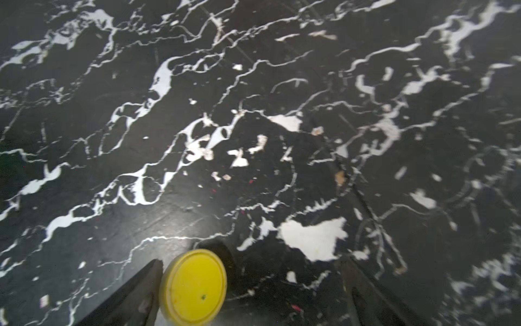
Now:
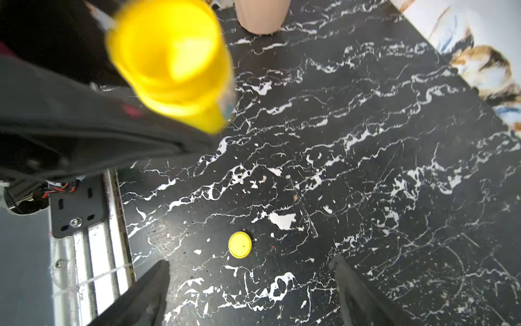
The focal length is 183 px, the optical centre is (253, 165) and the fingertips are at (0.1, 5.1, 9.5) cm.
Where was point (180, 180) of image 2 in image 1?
[70, 167]
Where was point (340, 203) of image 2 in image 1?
[453, 181]
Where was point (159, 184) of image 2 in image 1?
[24, 181]
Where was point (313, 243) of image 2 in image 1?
[396, 289]
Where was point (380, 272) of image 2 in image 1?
out of view
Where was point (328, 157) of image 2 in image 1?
[409, 74]
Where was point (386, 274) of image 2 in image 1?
out of view
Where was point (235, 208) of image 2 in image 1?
[197, 219]
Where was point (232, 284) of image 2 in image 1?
out of view
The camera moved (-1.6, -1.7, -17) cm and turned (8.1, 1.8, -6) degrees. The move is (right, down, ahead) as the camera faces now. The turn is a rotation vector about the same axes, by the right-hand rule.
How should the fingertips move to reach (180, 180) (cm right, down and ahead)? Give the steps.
Same point in image 1: (70, 167)
Lens distortion: small
Without the rotation = (70, 167) rotated by (-8.1, -1.8, 6) degrees = (57, 173)
Shift in x = 57 - 180 = -123 px
Pixels from centre = 57 - 253 = -196 px
Depth = (focal length * move right - pixels from centre * move ahead) / shift = (183 * (-1.6) - (-196) * (-17)) / (-123) = (-292.8 - 3332) / (-123) = -3624.8 / (-123) = 29.5 cm
Right of the camera = (x - centre x) * depth / focal length = (180 - 253) * 29.5 / 183 = -11.8 cm
Down from the camera = (y - centre y) * depth / focal length = (180 - 165) * 29.5 / 183 = 2.4 cm
From the fingertips = (right, down, depth) - fingertips = (-11.8, 2.4, 29.5) - (0.1, 5.1, 9.5) = (-11.9, -2.7, 20.0) cm
Between the fingers? no
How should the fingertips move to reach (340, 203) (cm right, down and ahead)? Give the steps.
Same point in image 1: (453, 181)
Lens distortion: small
Without the rotation = (453, 181) rotated by (-8.1, -1.8, 6) degrees = (443, 227)
Shift in x = 443 - 340 = 103 px
Pixels from centre = 443 - 253 = 190 px
Depth = (focal length * move right - pixels from centre * move ahead) / shift = (183 * (-1.6) - 190 * (-17)) / 103 = (-292.8 - (-3230)) / 103 = 2937.2 / 103 = 28.5 cm
Right of the camera ≈ 13.7 cm
Down from the camera ≈ 5.6 cm
From the fingertips = (right, down, depth) - fingertips = (13.7, 5.6, 28.5) - (0.1, 5.1, 9.5) = (13.6, 0.5, 19.0) cm
Between the fingers? no
